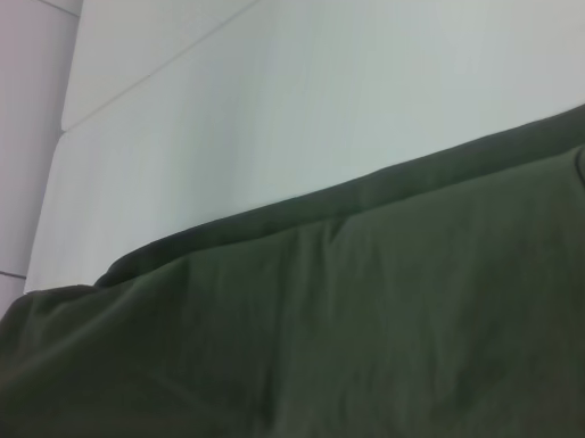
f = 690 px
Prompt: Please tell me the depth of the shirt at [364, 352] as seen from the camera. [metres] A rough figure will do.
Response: 0.35 metres

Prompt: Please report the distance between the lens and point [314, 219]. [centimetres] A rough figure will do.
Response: 44 centimetres

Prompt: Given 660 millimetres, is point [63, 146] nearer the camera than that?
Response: no

